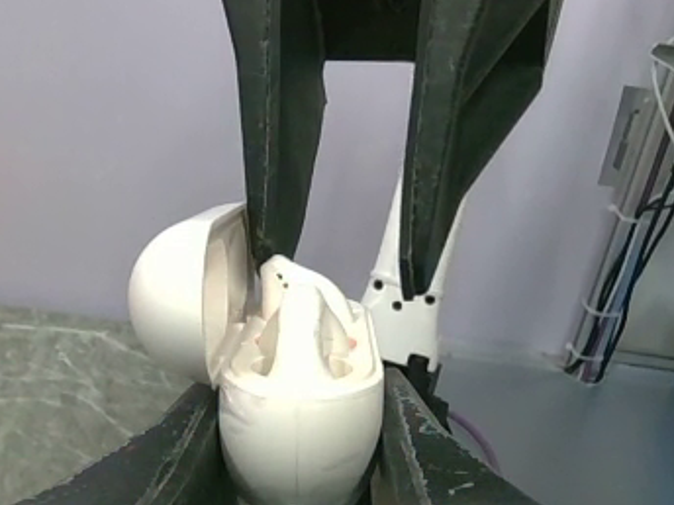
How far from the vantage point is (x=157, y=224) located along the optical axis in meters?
0.806

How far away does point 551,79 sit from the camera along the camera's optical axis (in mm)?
742

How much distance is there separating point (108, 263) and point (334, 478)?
0.760 meters

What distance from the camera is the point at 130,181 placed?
787 mm

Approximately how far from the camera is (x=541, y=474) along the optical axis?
2.166 feet

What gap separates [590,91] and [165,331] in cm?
70.8

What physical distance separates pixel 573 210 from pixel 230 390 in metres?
0.738

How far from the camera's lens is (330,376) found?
0.351 ft

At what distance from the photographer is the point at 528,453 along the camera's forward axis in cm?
68.7

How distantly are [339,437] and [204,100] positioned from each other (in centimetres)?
68.5

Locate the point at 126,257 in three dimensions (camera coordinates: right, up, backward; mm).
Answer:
(-225, -6, -822)

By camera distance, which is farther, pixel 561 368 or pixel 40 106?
pixel 561 368

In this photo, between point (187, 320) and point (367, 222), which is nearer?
point (187, 320)

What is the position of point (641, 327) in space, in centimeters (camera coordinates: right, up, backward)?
(34.3, -8.5, -85.7)

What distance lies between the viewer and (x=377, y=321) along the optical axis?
50.3 centimetres

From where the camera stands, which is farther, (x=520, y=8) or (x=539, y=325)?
(x=539, y=325)

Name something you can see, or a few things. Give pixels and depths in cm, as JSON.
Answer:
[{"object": "case", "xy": [296, 423], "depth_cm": 10.1}]

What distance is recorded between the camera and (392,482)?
0.302 ft
